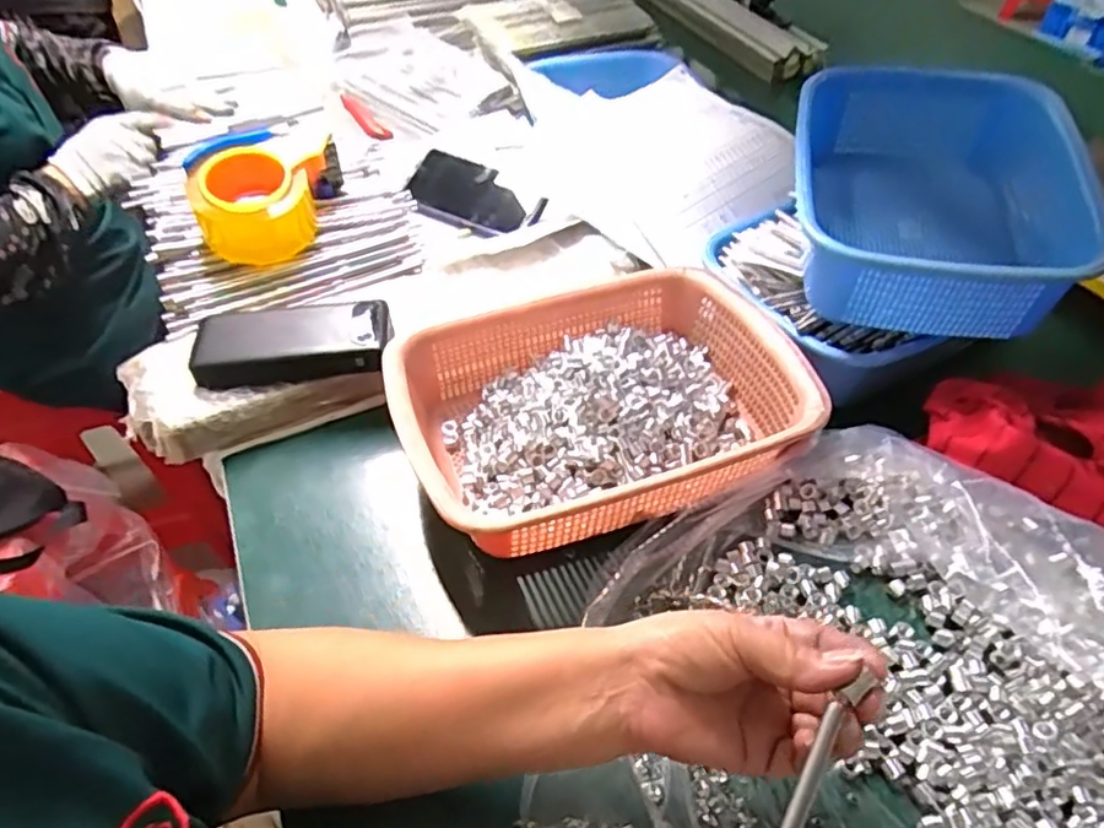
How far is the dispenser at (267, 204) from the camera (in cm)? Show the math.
Opposite edges: (187, 170), (327, 170)
Physical span ≈ 12.9 cm
Apparent span = 327 − 187 = 140 px
Focal length ≈ 700 px
Depth = focal length × physical span ÷ apparent span = 700 × 12.9 ÷ 140 = 64.5 cm
